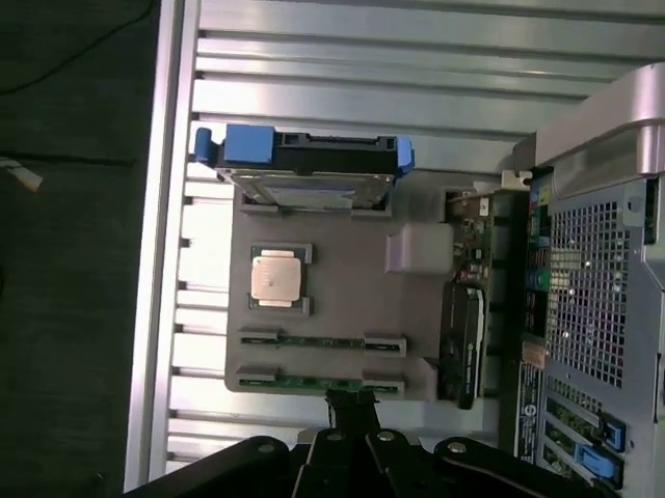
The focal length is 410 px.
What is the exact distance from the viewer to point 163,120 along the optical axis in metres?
0.384

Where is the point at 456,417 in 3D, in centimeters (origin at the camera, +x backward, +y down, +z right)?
(-37.2, 15.0, 11.4)

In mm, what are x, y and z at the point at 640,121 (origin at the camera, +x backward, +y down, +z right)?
(-215, -70, 164)

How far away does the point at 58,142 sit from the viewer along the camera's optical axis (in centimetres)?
127.2

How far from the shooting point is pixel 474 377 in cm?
29.6

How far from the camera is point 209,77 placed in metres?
0.390

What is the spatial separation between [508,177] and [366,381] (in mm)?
200

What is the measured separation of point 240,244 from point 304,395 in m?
0.150

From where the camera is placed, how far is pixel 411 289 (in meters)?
0.369

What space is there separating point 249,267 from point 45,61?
54.64 inches

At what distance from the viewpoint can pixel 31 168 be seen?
127.0cm

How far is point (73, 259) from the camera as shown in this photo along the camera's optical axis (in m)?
1.251

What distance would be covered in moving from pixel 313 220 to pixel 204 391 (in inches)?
7.42

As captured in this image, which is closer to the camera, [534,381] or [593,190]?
[593,190]

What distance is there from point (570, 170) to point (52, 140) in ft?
4.795

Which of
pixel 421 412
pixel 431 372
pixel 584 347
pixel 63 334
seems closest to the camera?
pixel 584 347

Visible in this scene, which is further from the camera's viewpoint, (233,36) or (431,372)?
(233,36)

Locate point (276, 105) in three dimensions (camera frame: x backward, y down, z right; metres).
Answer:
(-0.385, -0.140, -0.052)

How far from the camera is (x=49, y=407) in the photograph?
1.238m

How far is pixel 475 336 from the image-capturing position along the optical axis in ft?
0.968

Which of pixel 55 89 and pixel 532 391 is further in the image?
pixel 55 89

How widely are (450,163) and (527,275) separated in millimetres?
122

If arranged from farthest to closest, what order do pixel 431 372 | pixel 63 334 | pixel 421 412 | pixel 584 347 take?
pixel 63 334
pixel 421 412
pixel 431 372
pixel 584 347
